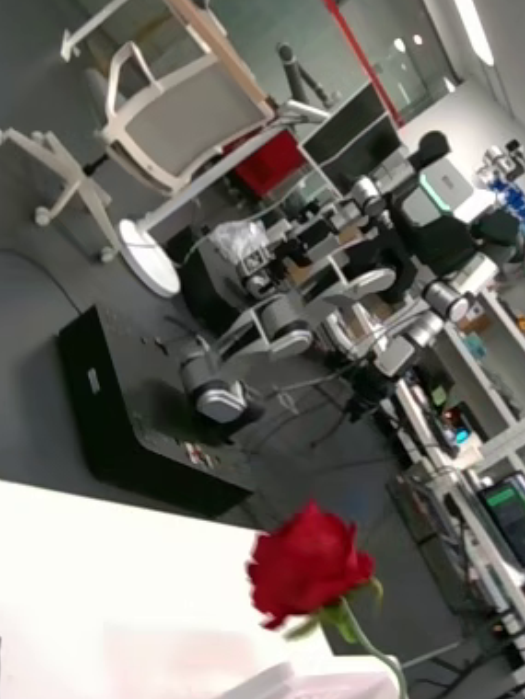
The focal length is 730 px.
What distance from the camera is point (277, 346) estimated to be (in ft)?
7.873

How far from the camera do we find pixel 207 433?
2.637m

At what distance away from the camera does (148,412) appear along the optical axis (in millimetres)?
2349

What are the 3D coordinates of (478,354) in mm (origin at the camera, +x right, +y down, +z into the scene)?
(1870, 37, 6188)

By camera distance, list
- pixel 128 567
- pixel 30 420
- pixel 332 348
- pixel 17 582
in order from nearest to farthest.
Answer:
pixel 17 582, pixel 128 567, pixel 30 420, pixel 332 348

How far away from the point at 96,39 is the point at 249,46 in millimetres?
1359

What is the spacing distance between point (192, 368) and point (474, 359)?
163.54 inches

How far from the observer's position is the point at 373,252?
7.579ft

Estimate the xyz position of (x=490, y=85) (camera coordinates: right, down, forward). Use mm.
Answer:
(2166, -2514, 6598)

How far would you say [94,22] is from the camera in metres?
4.938

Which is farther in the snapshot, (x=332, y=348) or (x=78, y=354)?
(x=332, y=348)

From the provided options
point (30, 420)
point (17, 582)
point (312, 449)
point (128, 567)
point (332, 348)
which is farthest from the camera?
point (332, 348)

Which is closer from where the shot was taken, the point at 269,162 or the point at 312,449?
the point at 312,449

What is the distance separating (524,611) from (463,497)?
1.775 ft

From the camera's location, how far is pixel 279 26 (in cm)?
605.2

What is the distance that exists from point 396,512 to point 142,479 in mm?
3167

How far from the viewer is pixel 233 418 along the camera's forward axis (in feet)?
8.613

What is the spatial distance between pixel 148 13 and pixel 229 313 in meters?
2.892

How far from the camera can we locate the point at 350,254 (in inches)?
93.46

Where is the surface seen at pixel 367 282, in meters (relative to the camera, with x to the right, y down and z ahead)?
(0.340, -0.219, 2.317)

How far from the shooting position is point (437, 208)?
7.249 feet

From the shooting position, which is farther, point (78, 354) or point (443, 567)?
point (443, 567)

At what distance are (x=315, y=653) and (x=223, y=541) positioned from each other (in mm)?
194
